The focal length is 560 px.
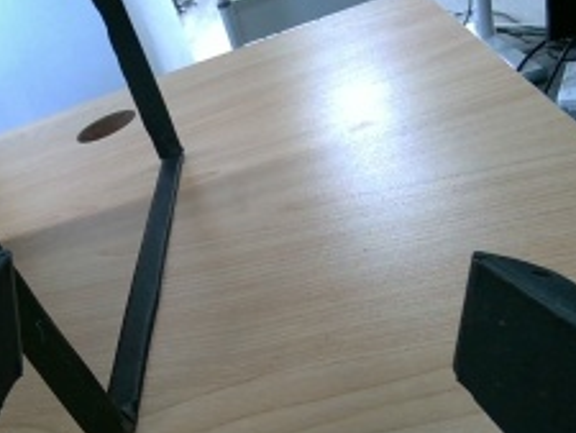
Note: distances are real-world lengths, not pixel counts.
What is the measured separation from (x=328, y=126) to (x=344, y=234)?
9.7 centimetres

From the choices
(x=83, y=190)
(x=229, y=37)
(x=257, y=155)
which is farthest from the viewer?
(x=229, y=37)

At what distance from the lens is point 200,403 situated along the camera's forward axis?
0.550 feet

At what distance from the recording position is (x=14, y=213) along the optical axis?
13.03 inches

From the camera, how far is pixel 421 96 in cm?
30.1

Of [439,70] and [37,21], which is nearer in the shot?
[439,70]

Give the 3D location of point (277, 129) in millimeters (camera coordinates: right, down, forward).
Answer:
(-7, -48, 318)

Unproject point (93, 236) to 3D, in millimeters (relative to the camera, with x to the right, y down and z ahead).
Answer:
(-100, 10, 275)

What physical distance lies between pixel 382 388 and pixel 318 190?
4.45 inches

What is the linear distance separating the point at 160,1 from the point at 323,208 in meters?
2.07

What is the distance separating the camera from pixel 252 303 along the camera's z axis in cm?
20.2

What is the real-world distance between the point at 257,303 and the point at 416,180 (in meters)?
0.09

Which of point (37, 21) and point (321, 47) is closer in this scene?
point (321, 47)

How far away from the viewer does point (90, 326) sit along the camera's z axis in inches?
8.39

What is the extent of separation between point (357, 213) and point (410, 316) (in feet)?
0.21

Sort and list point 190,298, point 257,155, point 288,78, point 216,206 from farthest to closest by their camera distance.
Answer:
point 288,78 > point 257,155 > point 216,206 > point 190,298

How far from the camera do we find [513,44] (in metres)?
1.85

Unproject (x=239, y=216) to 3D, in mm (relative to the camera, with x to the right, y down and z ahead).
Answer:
(-23, 0, 253)

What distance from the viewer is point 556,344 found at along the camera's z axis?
0.08 m

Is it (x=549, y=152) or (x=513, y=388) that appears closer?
(x=513, y=388)

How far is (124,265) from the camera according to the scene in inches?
9.61

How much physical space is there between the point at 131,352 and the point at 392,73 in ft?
0.74

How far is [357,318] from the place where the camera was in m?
0.18
